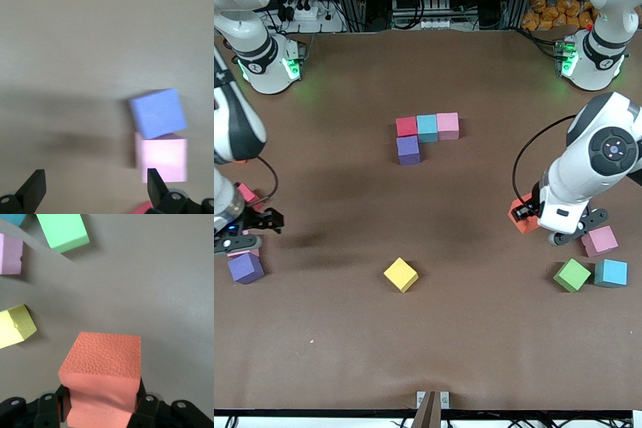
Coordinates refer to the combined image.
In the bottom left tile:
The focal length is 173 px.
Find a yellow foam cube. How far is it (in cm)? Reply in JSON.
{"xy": [5, 327], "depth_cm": 29.6}
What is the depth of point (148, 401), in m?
0.112
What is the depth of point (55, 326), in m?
0.359
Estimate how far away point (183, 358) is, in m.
0.388
